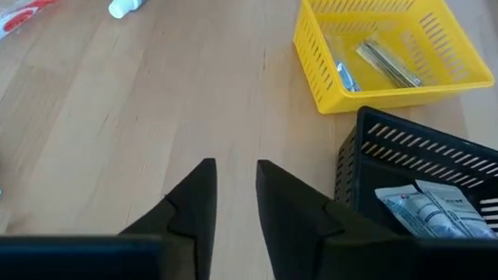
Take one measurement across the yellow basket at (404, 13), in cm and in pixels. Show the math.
Physical span ≈ 15.7 cm
Opposite edges: (298, 52), (466, 36)
Span in pixels = √((466 - 298)² + (52 - 36)²) = 169 px
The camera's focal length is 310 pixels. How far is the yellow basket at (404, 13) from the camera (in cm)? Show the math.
Distance = focal length · physical span / span in pixels = 310 · 15.7 / 169 = 28.8 cm
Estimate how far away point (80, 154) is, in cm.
23.6
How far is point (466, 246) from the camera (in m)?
0.035
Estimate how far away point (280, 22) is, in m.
0.333
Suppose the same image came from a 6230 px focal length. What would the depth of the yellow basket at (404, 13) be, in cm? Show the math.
Distance = focal length · physical span / span in pixels = 6230 · 15.7 / 169 = 578.8 cm
